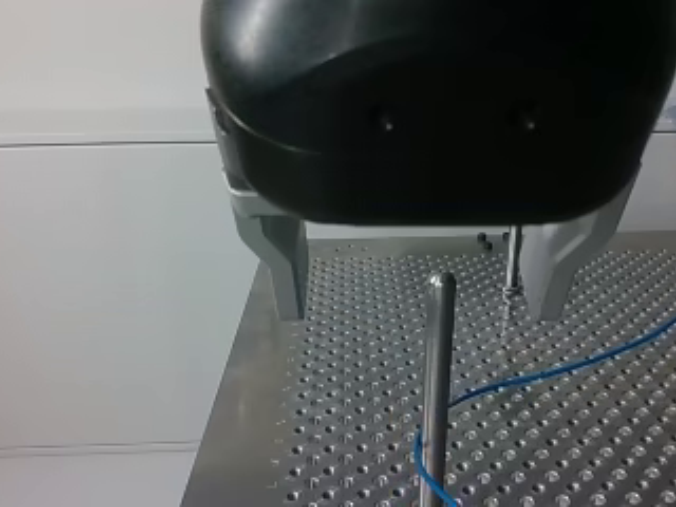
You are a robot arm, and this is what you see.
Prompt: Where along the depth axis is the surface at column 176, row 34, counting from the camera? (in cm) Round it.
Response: 124 centimetres

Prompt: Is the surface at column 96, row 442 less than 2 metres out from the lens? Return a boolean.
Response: true

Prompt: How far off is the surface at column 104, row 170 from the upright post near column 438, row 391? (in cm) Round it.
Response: 105 centimetres

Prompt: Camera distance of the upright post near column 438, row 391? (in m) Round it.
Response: 0.27 metres

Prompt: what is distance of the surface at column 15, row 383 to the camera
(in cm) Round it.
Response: 138 centimetres

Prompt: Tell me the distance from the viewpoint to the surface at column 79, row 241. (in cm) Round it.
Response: 124 centimetres

